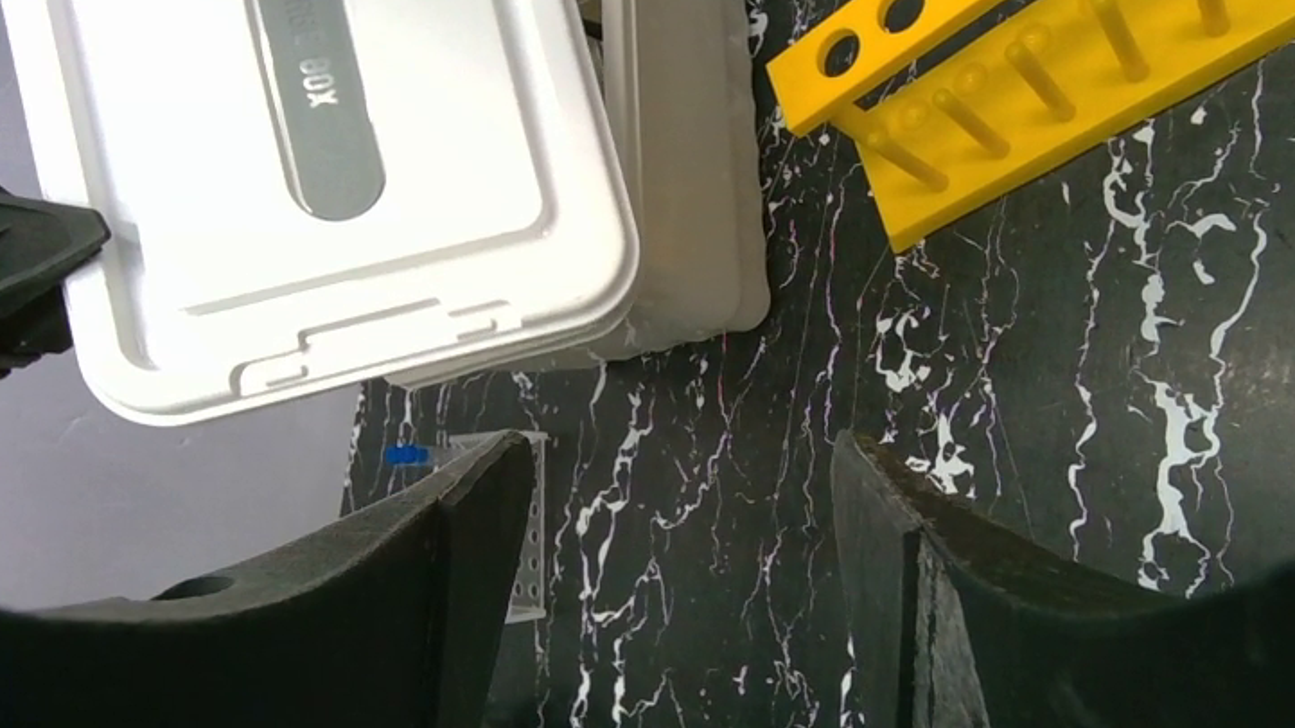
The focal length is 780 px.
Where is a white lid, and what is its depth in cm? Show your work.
Position in the image: (370, 220)
Endpoints: (40, 177), (591, 74)
Size in the image = sqrt((591 - 40)**2 + (177 - 74)**2) = 561 px
Actual size ~ 21.0 cm
Depth = focal length * actual size / size in the image = 780 * 21.0 / 561 = 29.2 cm
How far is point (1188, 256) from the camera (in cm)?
32.5
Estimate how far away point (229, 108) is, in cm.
29.7
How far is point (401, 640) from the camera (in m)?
0.086
